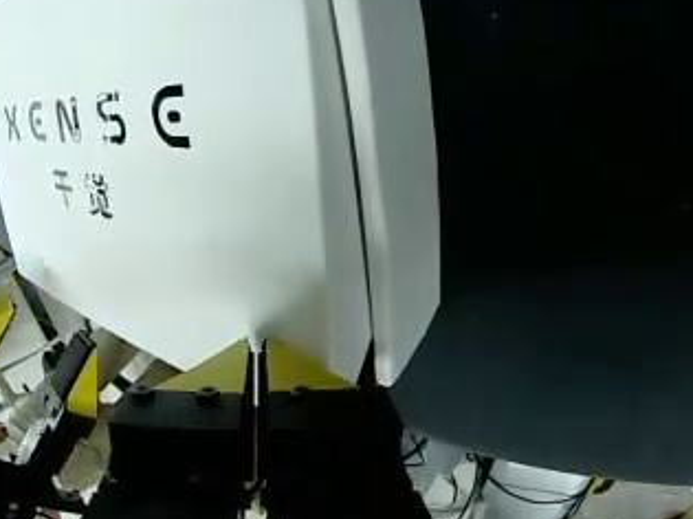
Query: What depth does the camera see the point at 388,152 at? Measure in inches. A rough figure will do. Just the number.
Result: 3
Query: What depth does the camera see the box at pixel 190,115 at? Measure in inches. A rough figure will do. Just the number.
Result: 3
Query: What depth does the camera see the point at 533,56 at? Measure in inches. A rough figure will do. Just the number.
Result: 4
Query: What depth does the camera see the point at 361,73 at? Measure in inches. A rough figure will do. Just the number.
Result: 3
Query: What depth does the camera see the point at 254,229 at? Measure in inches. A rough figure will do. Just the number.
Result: 4
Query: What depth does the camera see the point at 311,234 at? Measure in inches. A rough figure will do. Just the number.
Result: 3
